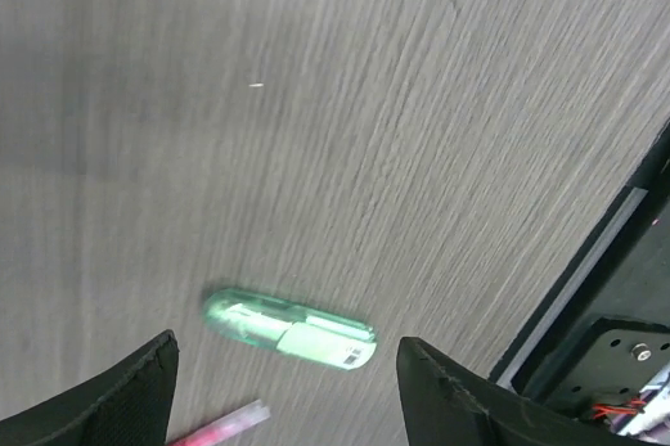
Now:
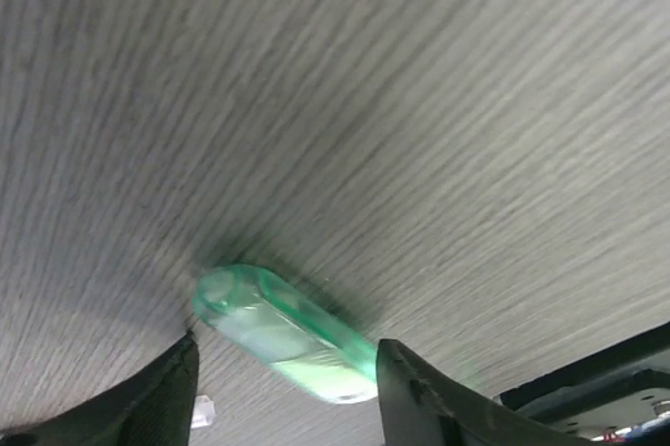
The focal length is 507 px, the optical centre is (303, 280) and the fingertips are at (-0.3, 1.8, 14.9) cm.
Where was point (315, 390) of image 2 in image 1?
[324, 360]
